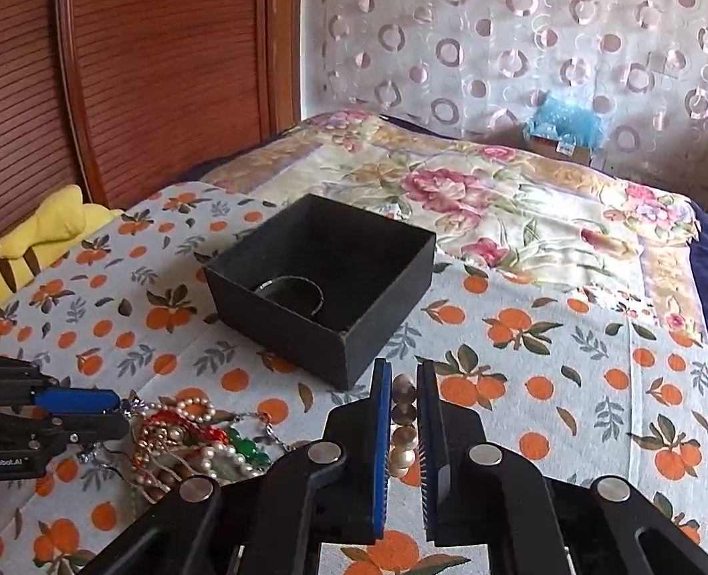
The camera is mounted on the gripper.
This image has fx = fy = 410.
Identify whichever of the black box @ (326, 283) and the surface at (337, 147) lies farther from the camera.
the surface at (337, 147)
what is distance of the surface at (257, 495) to the camera
7.5 cm
Work out how far the surface at (234, 271) is from the camera's viewpoint.
31.4 cm
distance from camera to the surface at (577, 535)?
6.1 cm
Which sits in front relative to the camera, the surface at (220, 313) or the surface at (636, 166)?
the surface at (220, 313)
What's the camera depth reading for the surface at (515, 427)?
24.0 cm
I'd like to know the distance between the surface at (636, 166) and the black box @ (326, 283).
192.0 cm
